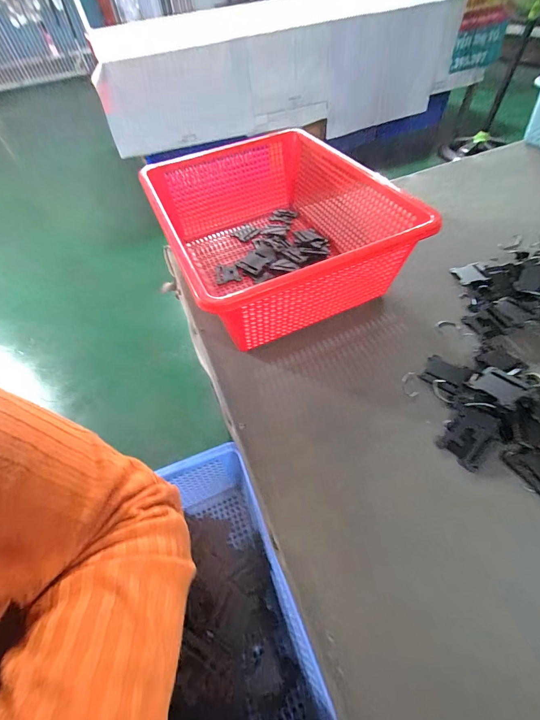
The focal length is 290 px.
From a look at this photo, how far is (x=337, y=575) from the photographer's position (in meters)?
0.267

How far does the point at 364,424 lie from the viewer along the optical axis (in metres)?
0.336

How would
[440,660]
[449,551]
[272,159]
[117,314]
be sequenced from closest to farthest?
1. [440,660]
2. [449,551]
3. [272,159]
4. [117,314]

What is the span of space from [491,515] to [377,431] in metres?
0.122

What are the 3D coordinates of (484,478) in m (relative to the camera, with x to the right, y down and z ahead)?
(0.216, 0.119, 0.297)

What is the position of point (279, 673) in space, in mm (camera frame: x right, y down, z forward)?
(10, 338, 320)

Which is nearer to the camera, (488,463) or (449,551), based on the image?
(449,551)

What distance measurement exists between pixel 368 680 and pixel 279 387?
26.7cm

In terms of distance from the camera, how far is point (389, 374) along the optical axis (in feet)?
1.230

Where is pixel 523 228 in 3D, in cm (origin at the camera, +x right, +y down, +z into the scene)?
(46.8, -24.3, 54.4)

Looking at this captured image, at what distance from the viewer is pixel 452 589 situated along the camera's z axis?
254 millimetres

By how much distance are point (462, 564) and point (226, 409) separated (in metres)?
0.275

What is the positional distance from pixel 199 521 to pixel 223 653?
0.449 feet

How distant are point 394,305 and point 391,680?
40.5 cm

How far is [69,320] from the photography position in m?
1.577

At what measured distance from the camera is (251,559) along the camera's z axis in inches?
14.66

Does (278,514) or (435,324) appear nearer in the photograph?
(278,514)

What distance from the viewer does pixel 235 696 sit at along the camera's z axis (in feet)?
1.022

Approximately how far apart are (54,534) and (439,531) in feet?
1.000

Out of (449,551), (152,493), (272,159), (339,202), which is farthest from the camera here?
(272,159)

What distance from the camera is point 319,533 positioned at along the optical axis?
11.26 inches

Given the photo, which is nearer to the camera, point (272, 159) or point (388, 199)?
point (388, 199)

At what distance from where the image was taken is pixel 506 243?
51.8 cm
